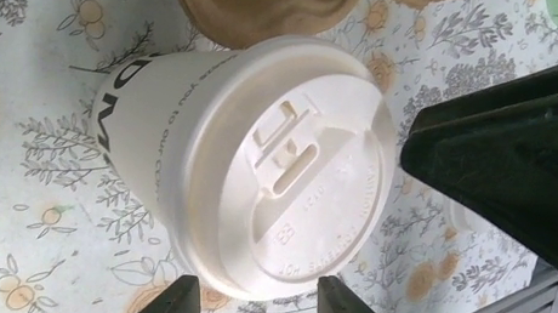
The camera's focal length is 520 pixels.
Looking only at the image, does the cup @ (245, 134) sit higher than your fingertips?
yes
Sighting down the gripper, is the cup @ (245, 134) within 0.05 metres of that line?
yes
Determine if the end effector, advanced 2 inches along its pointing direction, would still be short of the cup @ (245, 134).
no
